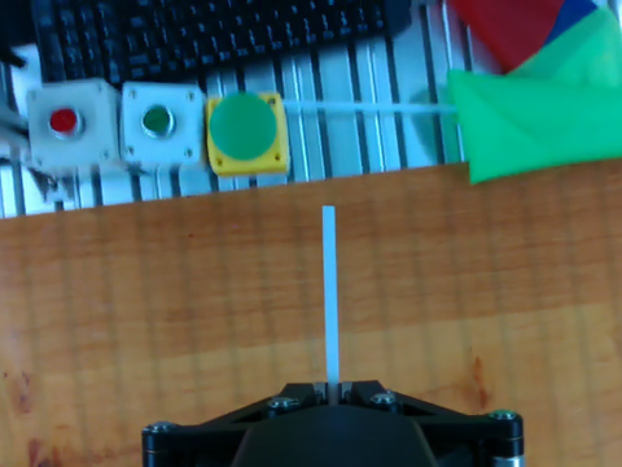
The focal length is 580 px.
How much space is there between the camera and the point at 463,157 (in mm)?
513

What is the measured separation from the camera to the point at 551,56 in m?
0.511

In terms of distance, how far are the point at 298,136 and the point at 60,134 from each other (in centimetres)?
19.6

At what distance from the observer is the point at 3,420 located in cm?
52.8

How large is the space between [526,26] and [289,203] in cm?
26.0

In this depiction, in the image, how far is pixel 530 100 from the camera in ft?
1.626

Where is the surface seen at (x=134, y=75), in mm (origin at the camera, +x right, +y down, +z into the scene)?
(-154, -137, 523)

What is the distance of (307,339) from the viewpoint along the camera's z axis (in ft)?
1.667

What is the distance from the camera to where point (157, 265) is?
52.2cm

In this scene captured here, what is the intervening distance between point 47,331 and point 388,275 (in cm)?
30.5

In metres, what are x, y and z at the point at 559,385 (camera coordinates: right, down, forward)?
(0.215, 0.132, 0.498)

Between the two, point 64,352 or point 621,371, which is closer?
point 621,371

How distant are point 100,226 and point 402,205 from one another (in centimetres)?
26.7

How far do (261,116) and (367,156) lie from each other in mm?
101

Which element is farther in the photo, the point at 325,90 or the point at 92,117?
the point at 325,90

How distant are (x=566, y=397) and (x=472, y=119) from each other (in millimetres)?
252

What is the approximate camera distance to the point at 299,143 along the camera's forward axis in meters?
0.523

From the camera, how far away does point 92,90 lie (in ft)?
1.624

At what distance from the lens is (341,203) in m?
0.515

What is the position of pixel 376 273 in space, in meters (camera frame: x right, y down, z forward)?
(0.058, 0.035, 0.513)

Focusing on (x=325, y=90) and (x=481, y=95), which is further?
(x=325, y=90)
